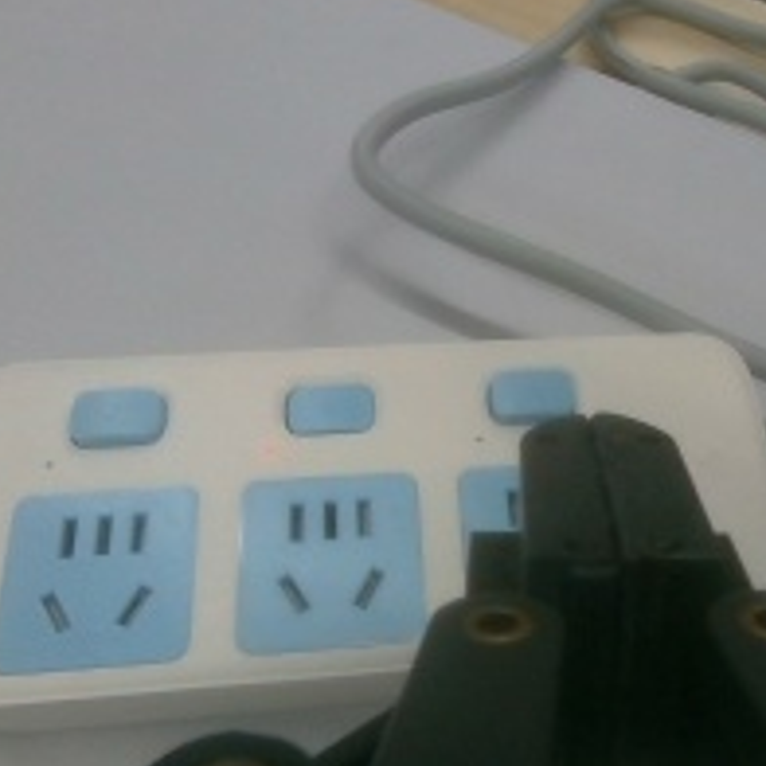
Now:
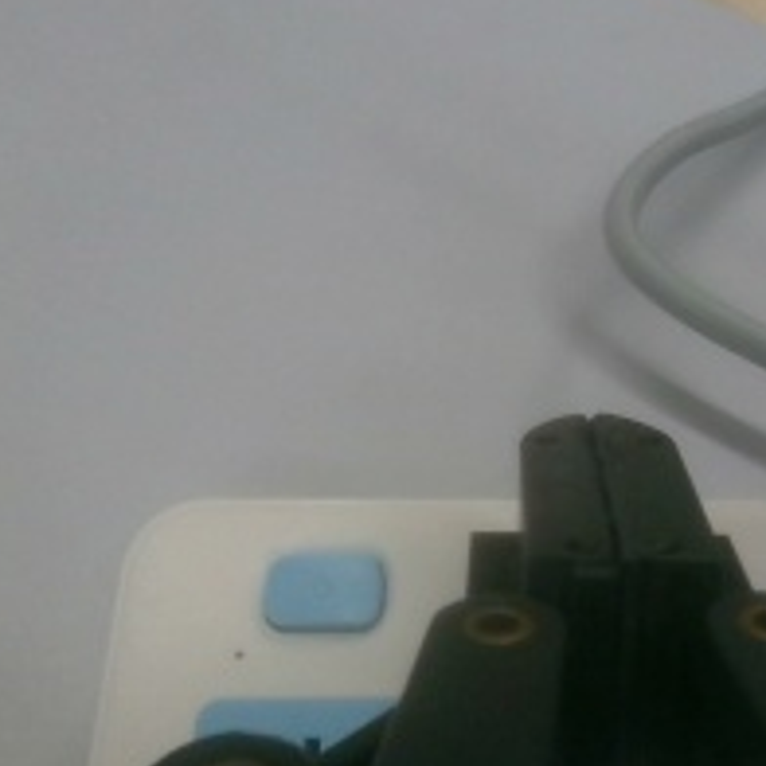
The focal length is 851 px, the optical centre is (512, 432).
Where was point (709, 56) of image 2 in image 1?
[461, 56]
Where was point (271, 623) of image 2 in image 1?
[75, 441]
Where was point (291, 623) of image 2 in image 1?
[90, 440]
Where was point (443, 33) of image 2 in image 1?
[243, 43]
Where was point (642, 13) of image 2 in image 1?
[408, 26]
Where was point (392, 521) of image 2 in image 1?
[174, 369]
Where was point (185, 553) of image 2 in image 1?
[7, 398]
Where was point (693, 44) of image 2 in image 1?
[448, 48]
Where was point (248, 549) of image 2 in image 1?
[58, 393]
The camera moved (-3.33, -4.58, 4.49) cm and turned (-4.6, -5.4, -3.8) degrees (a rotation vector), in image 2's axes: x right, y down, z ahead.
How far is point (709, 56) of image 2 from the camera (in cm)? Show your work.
Same point in image 1: (461, 56)
Lens distortion: small
Corrected for the turn = (461, 56) rotated by (4.6, 5.4, 3.8) degrees = (569, -29)
Disparity in x = 569 - 709 = -140 px
Pixels from centre = 569 - 512 = 57 px
Depth = (focal length · move right - pixels from centre · move ahead) / disparity = (851 · (-3.33) - 57 · 4.49) / (-140) = (-2833.83 - 255.93) / (-140) = -3089.76 / (-140) = 22.1 cm
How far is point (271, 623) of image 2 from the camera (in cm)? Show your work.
Same point in image 1: (75, 441)
Lens distortion: small
Corrected for the turn = (75, 441) rotated by (4.6, 5.4, 3.8) degrees = (173, 348)
Disparity in y = 348 - 623 = -275 px
Pixels from centre = 348 - 432 = -84 px
Depth = (focal length · move down - pixels from centre · move ahead) / disparity = (851 · (-4.58) - (-84) · 4.49) / (-275) = (-3897.58 - (-377.16)) / (-275) = -3520.42 / (-275) = 12.8 cm
